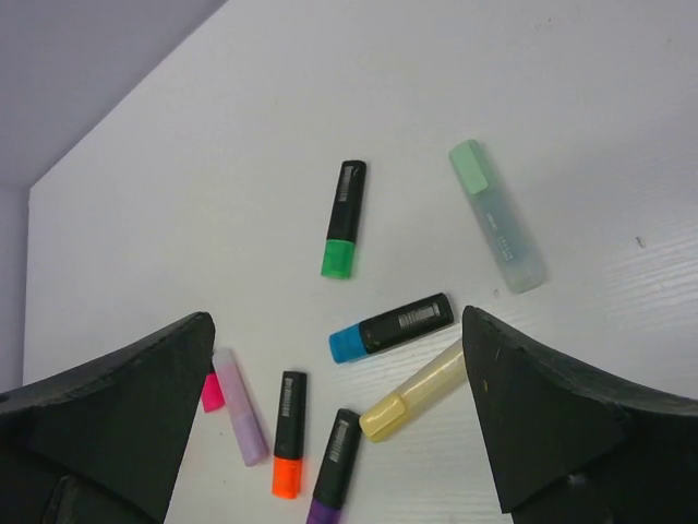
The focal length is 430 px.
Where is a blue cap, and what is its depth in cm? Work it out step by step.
Pixel: (347, 348)
Endpoints: (342, 330), (351, 361)
Apparent span = √((351 - 342)² + (361 - 330)²) = 32 px
Actual span ≈ 2.5 cm
Distance = focal length × actual span / apparent span = 430 × 2.5 / 32 = 33.6 cm
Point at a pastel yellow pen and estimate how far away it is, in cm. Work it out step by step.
Pixel: (442, 376)
Endpoints: (407, 380), (429, 408)
Apparent span = √((429 - 407)² + (408 - 380)²) = 36 px
Actual span ≈ 2.4 cm
Distance = focal length × actual span / apparent span = 430 × 2.4 / 36 = 28.7 cm
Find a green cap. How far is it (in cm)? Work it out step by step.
Pixel: (338, 259)
Endpoints: (335, 278), (341, 240)
Apparent span = √((341 - 335)² + (278 - 240)²) = 38 px
Actual span ≈ 3.2 cm
Distance = focal length × actual span / apparent span = 430 × 3.2 / 38 = 36.2 cm
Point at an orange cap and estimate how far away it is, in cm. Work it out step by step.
Pixel: (287, 469)
Endpoints: (285, 498), (288, 460)
Apparent span = √((288 - 285)² + (498 - 460)²) = 38 px
Actual span ≈ 3.2 cm
Distance = focal length × actual span / apparent span = 430 × 3.2 / 38 = 36.2 cm
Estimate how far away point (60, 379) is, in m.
0.09
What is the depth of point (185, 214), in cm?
52.8
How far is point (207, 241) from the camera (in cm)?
49.6
